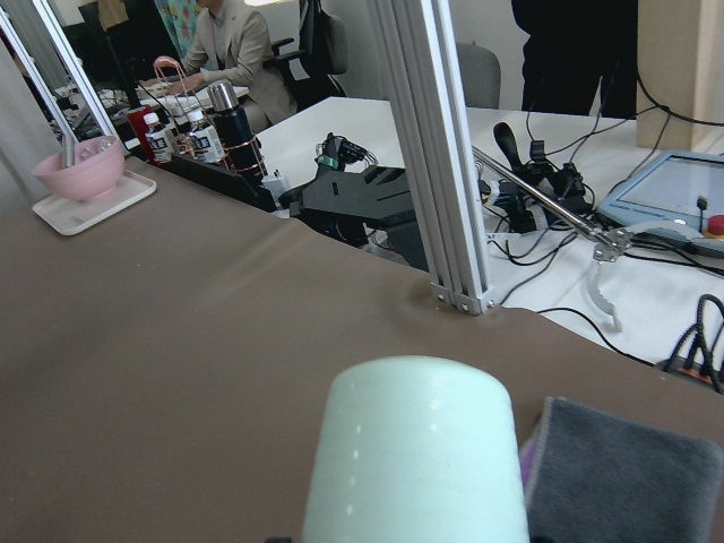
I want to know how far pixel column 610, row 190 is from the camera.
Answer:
Maybe 33.7 inches.
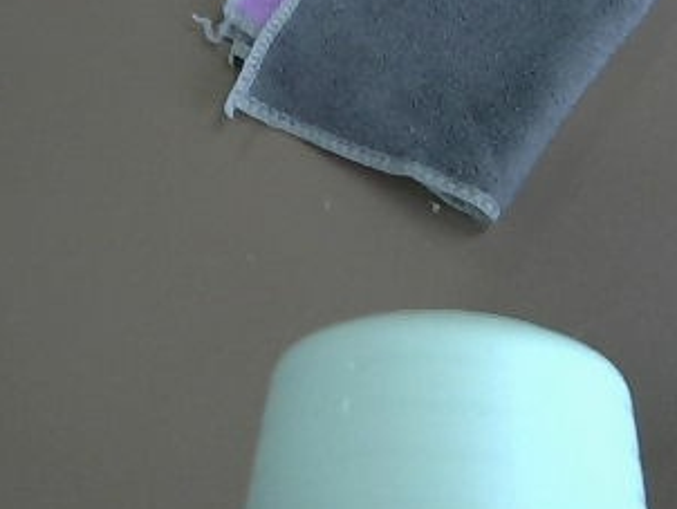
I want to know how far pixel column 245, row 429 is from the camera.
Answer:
Maybe 13.2 inches.
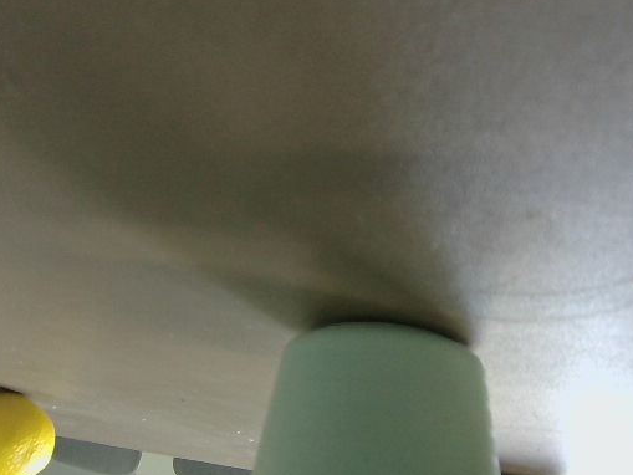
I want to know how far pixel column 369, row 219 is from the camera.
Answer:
Maybe 4.1 inches.
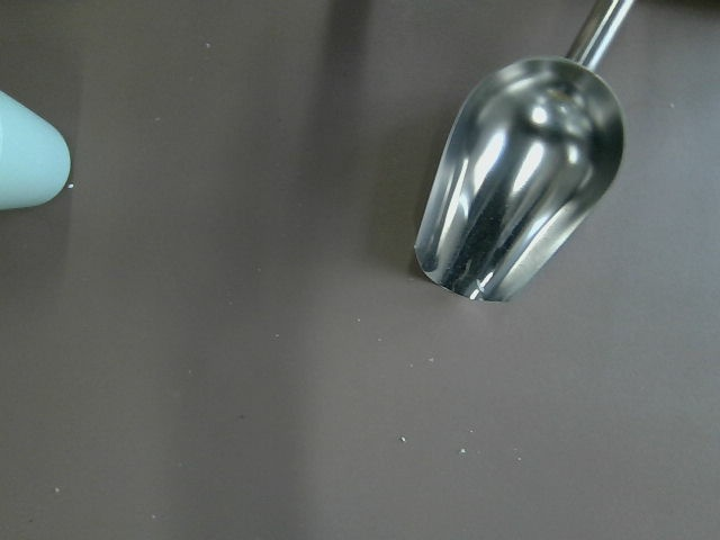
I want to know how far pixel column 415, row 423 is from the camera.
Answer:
Maybe 13.4 inches.
